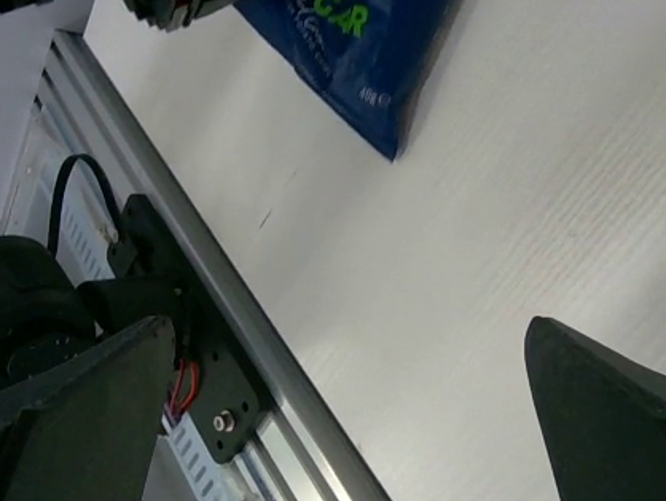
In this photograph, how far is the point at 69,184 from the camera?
55.2cm

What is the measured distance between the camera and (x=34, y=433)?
0.088m

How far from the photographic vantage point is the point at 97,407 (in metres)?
0.109

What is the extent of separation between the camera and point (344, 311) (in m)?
0.333

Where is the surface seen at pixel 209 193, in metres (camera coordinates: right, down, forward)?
(-0.081, -0.037, 0.416)

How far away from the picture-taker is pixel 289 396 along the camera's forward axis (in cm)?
36.3

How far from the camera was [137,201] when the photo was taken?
45.9cm

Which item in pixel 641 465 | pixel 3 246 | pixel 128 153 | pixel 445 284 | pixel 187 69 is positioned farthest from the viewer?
pixel 128 153

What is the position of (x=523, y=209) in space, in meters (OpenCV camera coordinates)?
(0.080, -0.017, 0.260)

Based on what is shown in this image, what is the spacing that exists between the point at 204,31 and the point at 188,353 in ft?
0.696

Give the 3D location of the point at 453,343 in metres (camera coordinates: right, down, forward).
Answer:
(0.056, 0.043, 0.287)

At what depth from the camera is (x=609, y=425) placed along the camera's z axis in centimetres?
10.0

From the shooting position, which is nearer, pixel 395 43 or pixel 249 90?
pixel 395 43

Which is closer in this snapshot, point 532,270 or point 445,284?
point 532,270

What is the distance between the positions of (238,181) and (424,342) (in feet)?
0.541

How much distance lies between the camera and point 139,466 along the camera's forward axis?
129 mm

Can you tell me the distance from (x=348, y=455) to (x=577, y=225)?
177 millimetres

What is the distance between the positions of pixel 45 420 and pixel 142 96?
1.366ft

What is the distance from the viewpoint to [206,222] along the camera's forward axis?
0.420 m

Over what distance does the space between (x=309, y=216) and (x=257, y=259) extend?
53 mm

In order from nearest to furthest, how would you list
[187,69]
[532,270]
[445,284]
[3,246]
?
[532,270] → [445,284] → [3,246] → [187,69]

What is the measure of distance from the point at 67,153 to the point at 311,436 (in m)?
0.355

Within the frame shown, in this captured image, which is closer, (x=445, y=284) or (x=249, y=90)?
(x=445, y=284)
